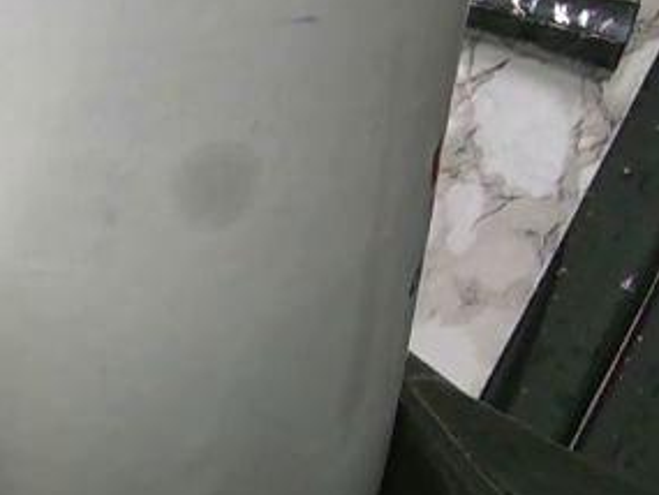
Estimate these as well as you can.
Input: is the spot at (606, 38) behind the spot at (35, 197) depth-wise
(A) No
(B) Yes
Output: B
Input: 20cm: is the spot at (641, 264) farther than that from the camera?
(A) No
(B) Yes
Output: B
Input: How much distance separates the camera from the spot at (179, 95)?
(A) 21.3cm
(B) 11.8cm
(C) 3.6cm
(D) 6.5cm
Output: D
